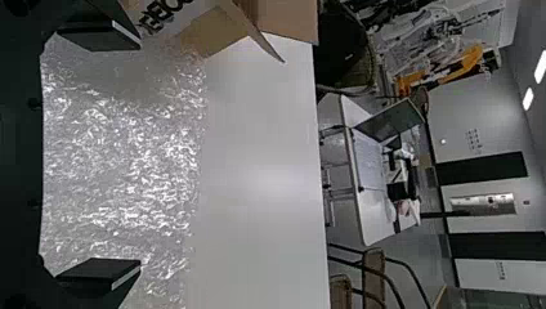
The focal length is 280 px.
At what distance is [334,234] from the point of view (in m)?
2.395

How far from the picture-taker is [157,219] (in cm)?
26.8

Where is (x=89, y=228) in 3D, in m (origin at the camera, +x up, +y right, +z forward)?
(-0.060, -0.149, 0.220)

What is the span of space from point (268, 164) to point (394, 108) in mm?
793

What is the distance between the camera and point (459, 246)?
8.004m

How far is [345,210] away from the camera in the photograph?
2.679 metres

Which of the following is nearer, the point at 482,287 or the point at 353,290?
the point at 353,290

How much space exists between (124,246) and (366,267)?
160.8 cm

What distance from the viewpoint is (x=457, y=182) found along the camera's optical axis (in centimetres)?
850.8

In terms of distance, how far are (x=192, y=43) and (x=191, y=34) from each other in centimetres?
1.6

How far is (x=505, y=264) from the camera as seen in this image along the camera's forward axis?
7319mm

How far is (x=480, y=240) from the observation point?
777.9 cm

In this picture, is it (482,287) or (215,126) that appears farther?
(482,287)

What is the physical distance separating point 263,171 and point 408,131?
1.136 meters

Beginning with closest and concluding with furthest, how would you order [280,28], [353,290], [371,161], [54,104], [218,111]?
[54,104], [280,28], [218,111], [371,161], [353,290]

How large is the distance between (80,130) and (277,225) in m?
0.287

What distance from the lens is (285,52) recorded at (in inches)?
21.85

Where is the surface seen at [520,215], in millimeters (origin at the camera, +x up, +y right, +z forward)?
(-1684, 6559, 7473)

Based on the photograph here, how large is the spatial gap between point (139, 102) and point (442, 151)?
10203 millimetres

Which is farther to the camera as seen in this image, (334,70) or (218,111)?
(334,70)

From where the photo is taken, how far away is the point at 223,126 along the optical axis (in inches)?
14.50

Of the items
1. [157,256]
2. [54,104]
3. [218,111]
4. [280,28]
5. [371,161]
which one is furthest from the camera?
[371,161]

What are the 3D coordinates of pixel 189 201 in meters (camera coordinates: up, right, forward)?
(-0.052, -0.094, 0.302)
